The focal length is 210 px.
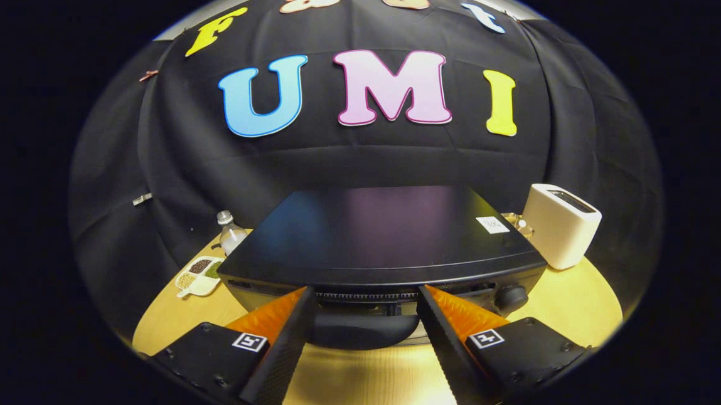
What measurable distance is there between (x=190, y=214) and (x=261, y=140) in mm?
444

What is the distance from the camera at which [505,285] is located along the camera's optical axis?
0.434 ft

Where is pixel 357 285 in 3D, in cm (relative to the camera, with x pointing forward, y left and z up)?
(13.5, 0.2, -6.7)

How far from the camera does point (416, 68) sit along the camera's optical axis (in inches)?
19.73

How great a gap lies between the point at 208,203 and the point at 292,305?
74.5cm

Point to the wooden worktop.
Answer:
(358, 383)

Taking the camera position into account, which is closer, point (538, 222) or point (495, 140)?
point (538, 222)

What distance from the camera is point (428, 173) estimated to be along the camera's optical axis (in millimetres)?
640

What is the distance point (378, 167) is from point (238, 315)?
583mm

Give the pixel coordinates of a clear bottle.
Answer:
(230,233)

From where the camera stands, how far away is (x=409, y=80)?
1.709 feet

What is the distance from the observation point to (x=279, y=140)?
23.33 inches

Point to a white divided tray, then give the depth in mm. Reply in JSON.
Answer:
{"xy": [198, 275], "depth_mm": 348}

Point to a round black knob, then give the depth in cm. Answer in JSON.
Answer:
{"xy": [511, 297], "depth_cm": 13.1}

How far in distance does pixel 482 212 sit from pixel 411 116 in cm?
47.4

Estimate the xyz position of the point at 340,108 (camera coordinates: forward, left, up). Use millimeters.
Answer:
(563, 62, 327)

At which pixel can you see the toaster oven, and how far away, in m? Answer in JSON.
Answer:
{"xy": [383, 239], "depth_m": 0.186}

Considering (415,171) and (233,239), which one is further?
(415,171)

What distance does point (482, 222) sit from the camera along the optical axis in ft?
0.651

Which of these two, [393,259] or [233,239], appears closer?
[393,259]

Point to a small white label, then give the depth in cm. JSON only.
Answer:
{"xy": [492, 225], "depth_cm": 18.9}

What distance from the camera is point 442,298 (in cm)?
11.3

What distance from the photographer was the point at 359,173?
642 millimetres
